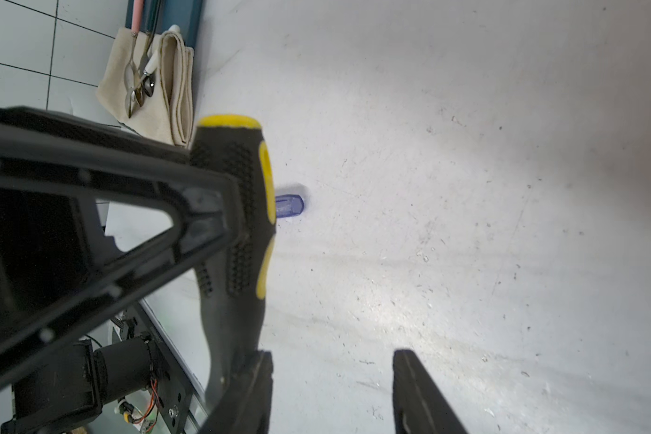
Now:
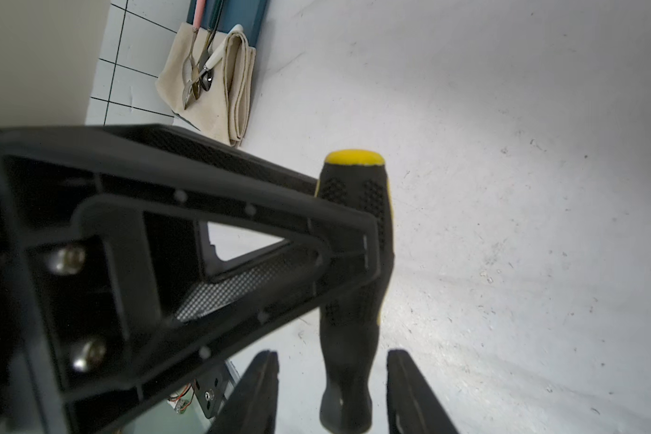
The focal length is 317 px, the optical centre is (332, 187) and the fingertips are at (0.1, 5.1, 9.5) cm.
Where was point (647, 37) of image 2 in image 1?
[545, 7]
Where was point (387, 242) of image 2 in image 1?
[257, 207]
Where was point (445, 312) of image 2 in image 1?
[388, 296]
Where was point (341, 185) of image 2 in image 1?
[205, 147]
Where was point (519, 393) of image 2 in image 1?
[459, 366]
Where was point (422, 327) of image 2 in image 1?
[369, 314]
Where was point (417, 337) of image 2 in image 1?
[365, 324]
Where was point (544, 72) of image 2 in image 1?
[458, 49]
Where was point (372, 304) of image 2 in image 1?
[249, 274]
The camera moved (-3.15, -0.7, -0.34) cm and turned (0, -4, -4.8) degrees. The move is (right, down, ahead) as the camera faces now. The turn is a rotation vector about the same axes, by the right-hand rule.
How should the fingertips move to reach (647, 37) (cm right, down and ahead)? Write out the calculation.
Same point in image 1: (545, 7)
Lens distortion: small
Without the rotation = (545, 7) rotated by (0, 4, 4.8) degrees = (594, 18)
Shift in x = 594 - 647 = -53 px
Pixels from centre = 594 - 332 = 262 px
Depth = (focal length * move right - pixels from centre * move ahead) / shift = (317 * (-3.15) - 262 * (-0.34)) / (-53) = (-998.55 - (-89.08)) / (-53) = -909.47 / (-53) = 17.2 cm
Right of the camera: about 17.2 cm
Down from the camera: about -7.6 cm
Offset = (right, down, depth) - fingertips = (17.2, -7.6, 17.2) - (0.1, 5.1, 9.5) = (17.1, -12.7, 7.7) cm
Between the fingers? no
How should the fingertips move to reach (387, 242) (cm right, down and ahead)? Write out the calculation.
Same point in image 1: (257, 207)
Lens distortion: small
Without the rotation = (257, 207) rotated by (0, 4, 4.8) degrees = (279, 201)
Shift in x = 279 - 387 = -108 px
Pixels from centre = 279 - 332 = -53 px
Depth = (focal length * move right - pixels from centre * move ahead) / shift = (317 * (-3.15) - (-53) * (-0.34)) / (-108) = (-998.55 - 18.02) / (-108) = -1016.57 / (-108) = 9.4 cm
Right of the camera = (x - centre x) * depth / focal length = (387 - 332) * 9.4 / 317 = 1.6 cm
Down from the camera = (y - centre y) * depth / focal length = (242 - 187) * 9.4 / 317 = 1.6 cm
Offset = (right, down, depth) - fingertips = (1.6, 1.6, 9.4) - (0.1, 5.1, 9.5) = (1.5, -3.5, -0.1) cm
Between the fingers? no
